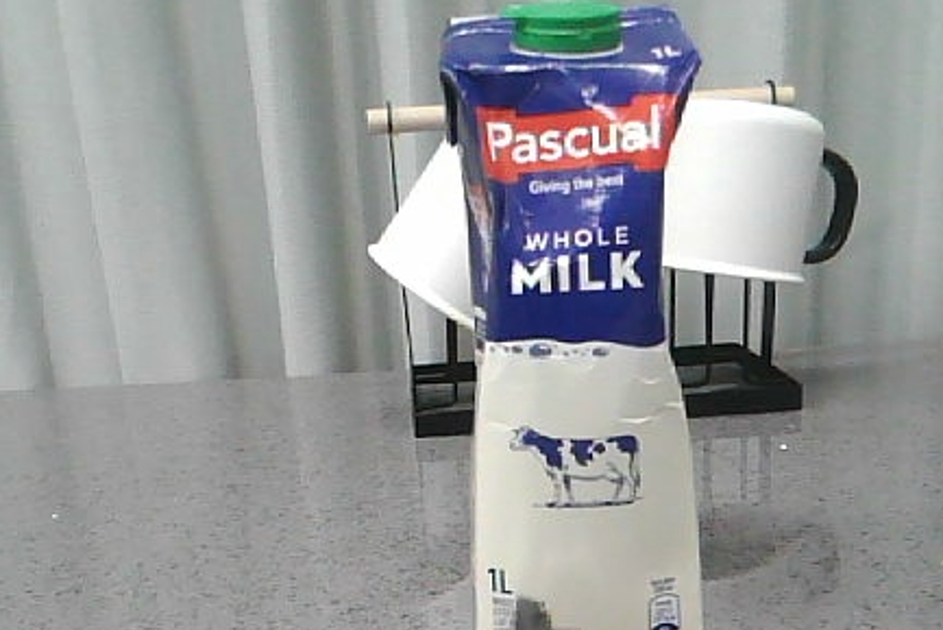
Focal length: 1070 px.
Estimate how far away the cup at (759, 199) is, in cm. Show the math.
True size ~ 8.7 cm
Endpoints: (750, 278), (771, 105)
Size in the image = sqrt((771 - 750)**2 + (278 - 105)**2) = 174 px
Distance from the camera = focal length * true size / size in the image = 1070 * 8.7 / 174 = 53.5 cm
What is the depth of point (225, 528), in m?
0.489
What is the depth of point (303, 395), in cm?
72.0
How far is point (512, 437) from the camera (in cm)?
31.5
